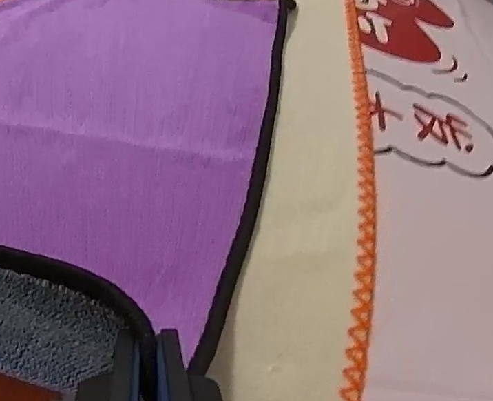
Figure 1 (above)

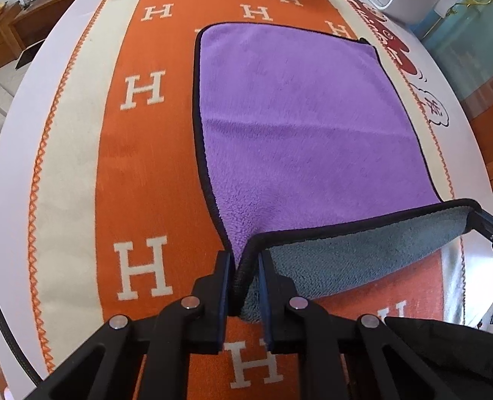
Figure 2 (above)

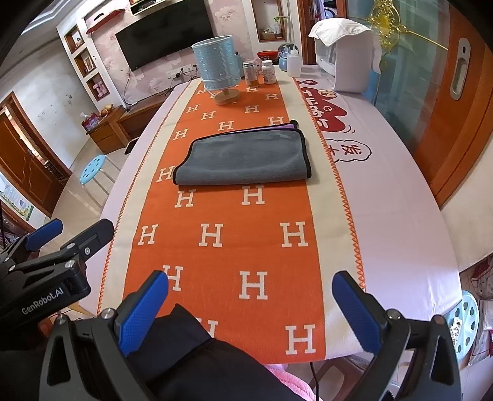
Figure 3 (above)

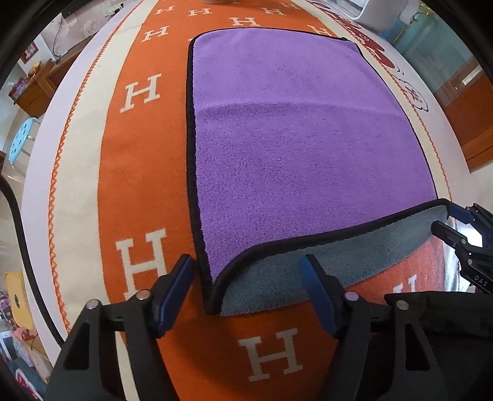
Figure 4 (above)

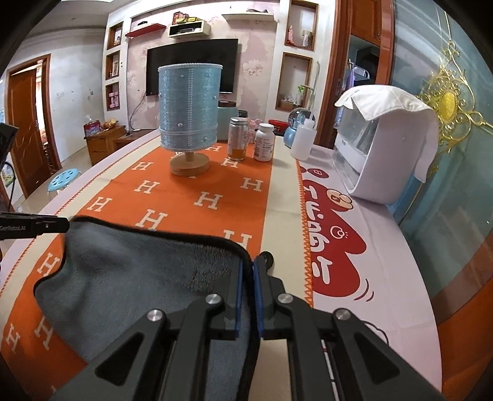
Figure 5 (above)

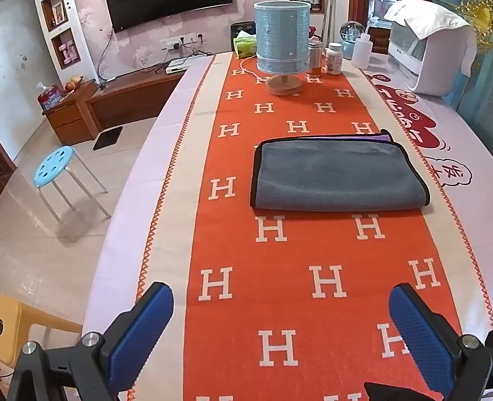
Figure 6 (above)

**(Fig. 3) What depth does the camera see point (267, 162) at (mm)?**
Relative to the camera, point (267, 162) sits at a depth of 411 millimetres.

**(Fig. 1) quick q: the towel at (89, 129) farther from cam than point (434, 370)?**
yes

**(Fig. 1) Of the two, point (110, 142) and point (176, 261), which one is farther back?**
For point (110, 142) versus point (176, 261), the deeper object is point (110, 142).

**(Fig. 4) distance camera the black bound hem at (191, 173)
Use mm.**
In camera coordinates, the black bound hem at (191, 173) has a depth of 133 millimetres.

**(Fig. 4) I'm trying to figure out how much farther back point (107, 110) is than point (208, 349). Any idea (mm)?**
Point (107, 110) is more remote from the camera than point (208, 349) by 34 millimetres.

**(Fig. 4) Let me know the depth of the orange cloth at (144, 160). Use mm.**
The orange cloth at (144, 160) has a depth from the camera of 136 millimetres.

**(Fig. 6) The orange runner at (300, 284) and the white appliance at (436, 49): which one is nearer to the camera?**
Depth-wise, of the orange runner at (300, 284) and the white appliance at (436, 49), the nearer is the orange runner.

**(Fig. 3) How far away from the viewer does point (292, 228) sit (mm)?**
Seen from the camera, point (292, 228) lies at a depth of 330 millimetres.

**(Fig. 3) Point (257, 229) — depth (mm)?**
In camera coordinates, point (257, 229) has a depth of 341 millimetres.

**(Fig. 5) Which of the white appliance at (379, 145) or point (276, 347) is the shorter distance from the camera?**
Of the two, the white appliance at (379, 145) and point (276, 347), the one nearest the camera is point (276, 347).

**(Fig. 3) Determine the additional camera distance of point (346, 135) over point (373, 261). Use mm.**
Taking point (373, 261) as the reference, point (346, 135) is farther away by 187 millimetres.

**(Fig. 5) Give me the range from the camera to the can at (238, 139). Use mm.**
The depth of the can at (238, 139) is 465 millimetres.

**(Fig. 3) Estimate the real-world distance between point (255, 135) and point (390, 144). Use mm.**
Straight-line distance, point (255, 135) to point (390, 144): 379 millimetres.

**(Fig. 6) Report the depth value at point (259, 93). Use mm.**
The distance between the lens and point (259, 93) is 668 millimetres.

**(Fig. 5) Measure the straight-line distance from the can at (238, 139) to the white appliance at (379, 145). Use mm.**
The can at (238, 139) and the white appliance at (379, 145) are 346 millimetres apart.

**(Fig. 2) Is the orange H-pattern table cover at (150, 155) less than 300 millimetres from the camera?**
yes

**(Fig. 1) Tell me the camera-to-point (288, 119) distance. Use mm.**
Point (288, 119) sits 266 millimetres from the camera.

